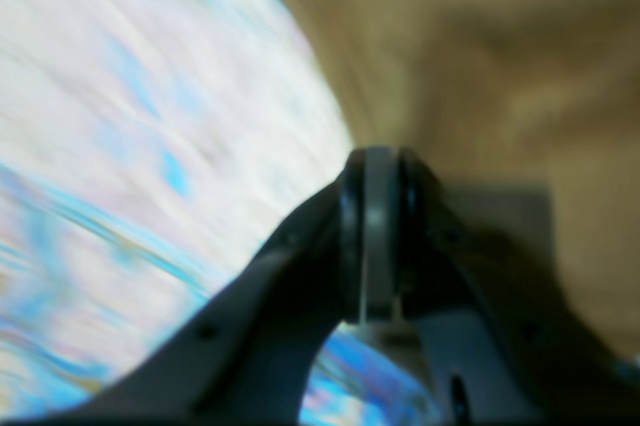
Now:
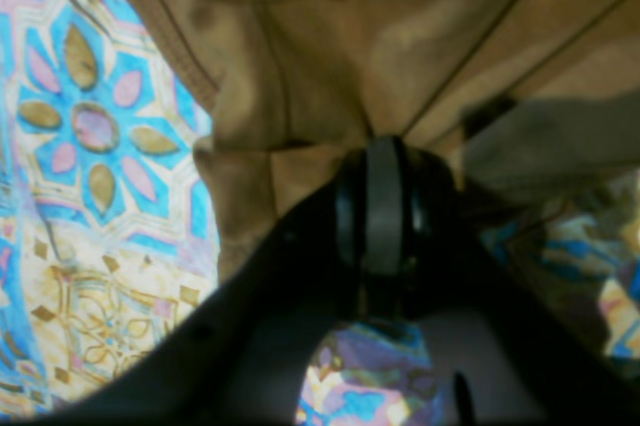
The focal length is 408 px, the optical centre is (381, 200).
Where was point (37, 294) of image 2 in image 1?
out of view
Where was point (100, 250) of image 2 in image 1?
out of view
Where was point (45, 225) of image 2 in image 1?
out of view
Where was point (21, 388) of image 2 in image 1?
out of view
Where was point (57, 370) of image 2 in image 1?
out of view
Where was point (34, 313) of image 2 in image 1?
out of view
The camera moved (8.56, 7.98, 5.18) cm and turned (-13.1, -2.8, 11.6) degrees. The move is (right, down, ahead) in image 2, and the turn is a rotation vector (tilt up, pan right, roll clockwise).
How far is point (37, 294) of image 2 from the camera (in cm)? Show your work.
Match in image 1: out of view, so can't triangulate
Estimated depth ≈ 17.3 cm
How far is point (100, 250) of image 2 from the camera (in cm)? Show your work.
Match in image 1: out of view, so can't triangulate
Estimated depth ≈ 15.4 cm
